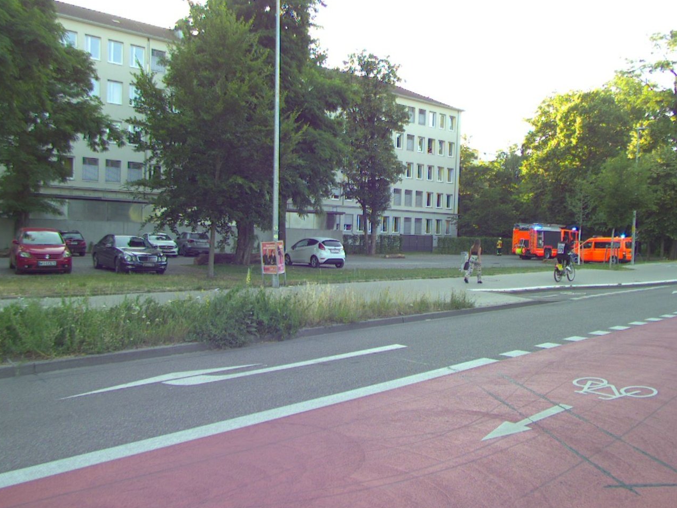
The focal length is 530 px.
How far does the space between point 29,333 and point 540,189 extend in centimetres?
6704

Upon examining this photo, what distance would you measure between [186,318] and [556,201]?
207 ft

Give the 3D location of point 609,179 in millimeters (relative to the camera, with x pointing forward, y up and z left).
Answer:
(30440, 3999, -15135)

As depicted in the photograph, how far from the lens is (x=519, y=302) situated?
14077mm

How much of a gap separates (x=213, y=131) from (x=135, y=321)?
9.32 m

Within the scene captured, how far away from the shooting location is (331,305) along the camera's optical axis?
982cm

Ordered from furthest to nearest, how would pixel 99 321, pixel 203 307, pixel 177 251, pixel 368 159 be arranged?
pixel 368 159 > pixel 177 251 > pixel 203 307 > pixel 99 321

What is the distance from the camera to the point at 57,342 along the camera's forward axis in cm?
690

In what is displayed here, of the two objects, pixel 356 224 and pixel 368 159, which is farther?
pixel 356 224

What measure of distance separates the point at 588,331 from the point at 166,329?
23.6 feet

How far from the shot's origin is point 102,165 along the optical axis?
141ft

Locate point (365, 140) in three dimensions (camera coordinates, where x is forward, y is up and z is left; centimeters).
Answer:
(4391, 906, -222)

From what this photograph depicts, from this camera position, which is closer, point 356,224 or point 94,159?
point 94,159

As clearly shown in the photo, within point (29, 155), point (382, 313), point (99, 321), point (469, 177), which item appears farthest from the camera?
point (469, 177)

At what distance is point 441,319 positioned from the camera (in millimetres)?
10884

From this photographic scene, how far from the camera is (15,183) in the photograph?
2832cm

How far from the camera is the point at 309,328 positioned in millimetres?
9117

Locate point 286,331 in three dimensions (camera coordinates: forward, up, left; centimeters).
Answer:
(868, -123, 85)

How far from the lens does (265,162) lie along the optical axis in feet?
53.6

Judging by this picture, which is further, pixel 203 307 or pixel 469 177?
pixel 469 177

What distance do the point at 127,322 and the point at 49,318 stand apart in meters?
1.02

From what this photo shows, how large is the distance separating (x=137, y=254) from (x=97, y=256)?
132 inches

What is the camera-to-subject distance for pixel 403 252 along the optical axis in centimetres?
4338
